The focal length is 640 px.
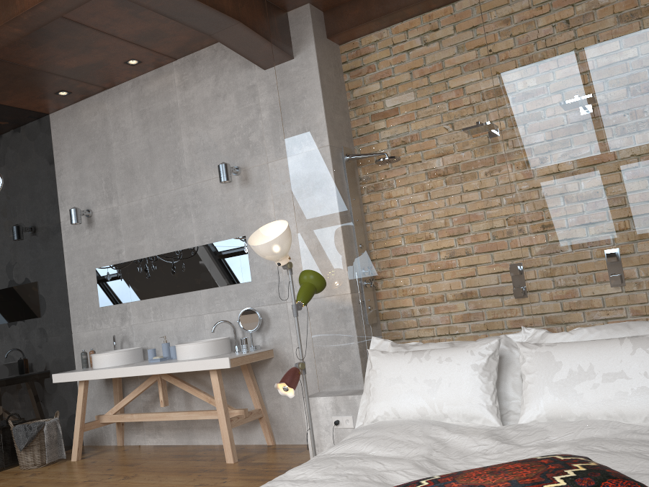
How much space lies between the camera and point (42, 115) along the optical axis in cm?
644

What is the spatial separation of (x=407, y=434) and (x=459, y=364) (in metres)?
0.45

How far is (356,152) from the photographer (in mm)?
4020

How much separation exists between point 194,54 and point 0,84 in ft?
5.79

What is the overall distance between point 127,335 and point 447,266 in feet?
11.3

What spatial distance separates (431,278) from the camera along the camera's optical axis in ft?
12.4

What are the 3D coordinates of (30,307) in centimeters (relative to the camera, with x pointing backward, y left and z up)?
(-596, 278, -60)

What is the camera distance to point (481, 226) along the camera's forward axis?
362 cm

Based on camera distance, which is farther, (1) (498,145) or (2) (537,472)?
(1) (498,145)

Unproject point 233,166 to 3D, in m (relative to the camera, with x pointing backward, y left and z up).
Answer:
(-5.31, 0.76, 0.65)

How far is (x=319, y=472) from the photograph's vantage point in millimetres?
2501

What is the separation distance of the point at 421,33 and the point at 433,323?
172 centimetres

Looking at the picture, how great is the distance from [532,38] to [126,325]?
4.27 metres

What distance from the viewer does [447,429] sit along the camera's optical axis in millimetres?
2858

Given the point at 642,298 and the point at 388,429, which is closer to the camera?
the point at 388,429

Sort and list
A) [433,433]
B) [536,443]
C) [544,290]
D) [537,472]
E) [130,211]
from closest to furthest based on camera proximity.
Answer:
[537,472] → [536,443] → [433,433] → [544,290] → [130,211]

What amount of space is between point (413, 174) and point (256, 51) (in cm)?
181

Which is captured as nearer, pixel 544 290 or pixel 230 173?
pixel 544 290

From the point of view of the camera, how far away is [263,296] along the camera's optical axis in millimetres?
5143

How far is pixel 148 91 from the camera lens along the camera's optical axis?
580 centimetres

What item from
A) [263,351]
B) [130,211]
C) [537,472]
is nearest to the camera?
[537,472]

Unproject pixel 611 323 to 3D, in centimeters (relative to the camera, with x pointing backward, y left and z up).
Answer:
(-310, -137, -39)

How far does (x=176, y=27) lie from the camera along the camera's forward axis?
5023 mm
